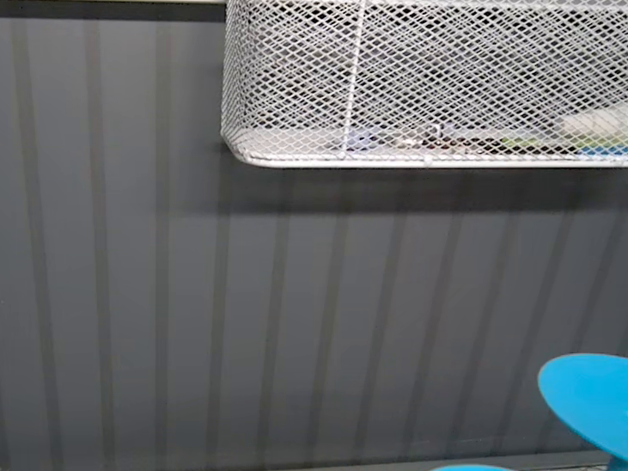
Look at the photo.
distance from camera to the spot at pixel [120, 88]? 460 mm, roughly.
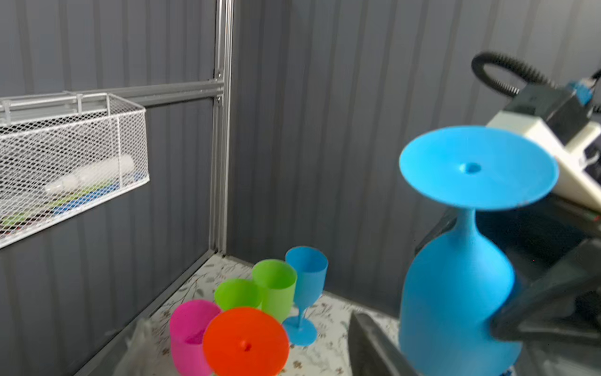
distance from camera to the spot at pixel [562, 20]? 593 mm, roughly.
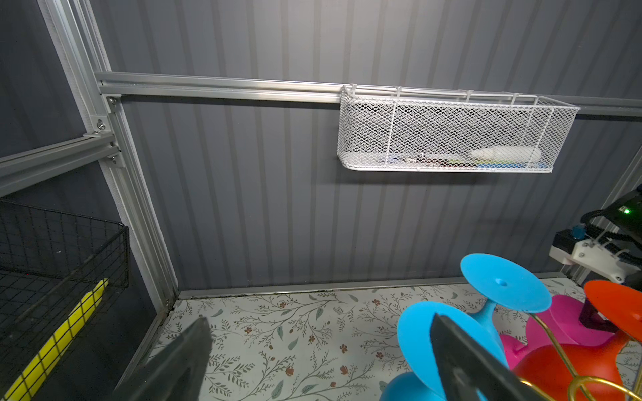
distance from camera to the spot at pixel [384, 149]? 365 mm, roughly.
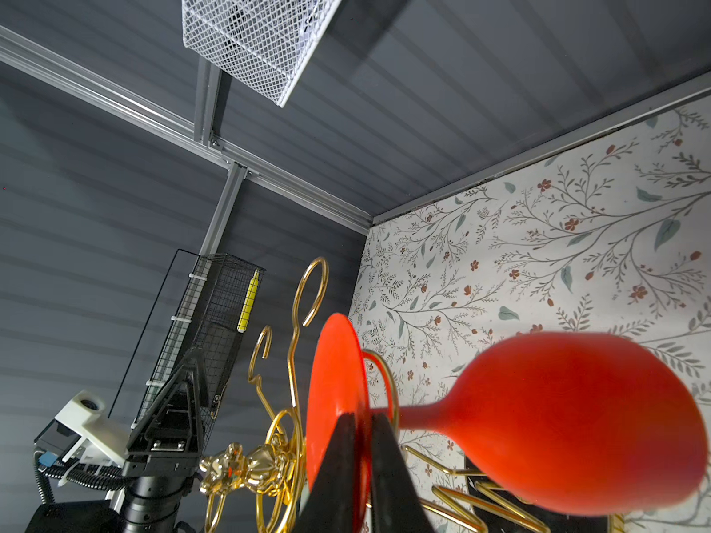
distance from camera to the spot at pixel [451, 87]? 413 mm, roughly.
